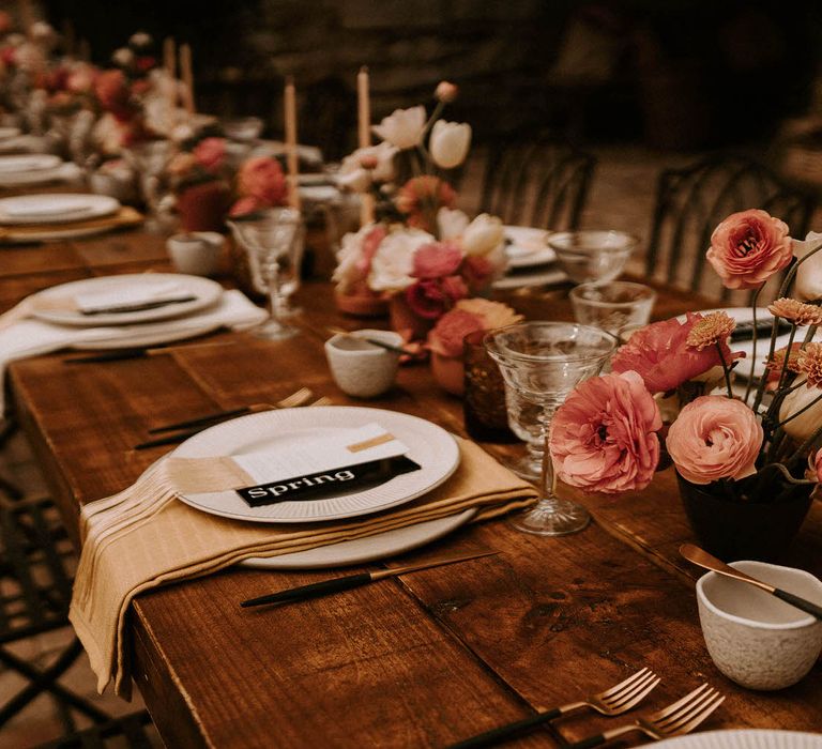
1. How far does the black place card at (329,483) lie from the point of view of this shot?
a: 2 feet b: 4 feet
b
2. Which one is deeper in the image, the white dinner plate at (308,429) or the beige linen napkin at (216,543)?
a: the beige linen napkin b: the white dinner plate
b
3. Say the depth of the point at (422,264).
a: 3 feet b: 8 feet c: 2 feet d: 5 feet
d
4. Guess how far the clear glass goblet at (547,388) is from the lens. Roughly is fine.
4 feet
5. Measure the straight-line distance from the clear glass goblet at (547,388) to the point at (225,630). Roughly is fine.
1 foot
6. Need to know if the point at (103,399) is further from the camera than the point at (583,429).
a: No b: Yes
b
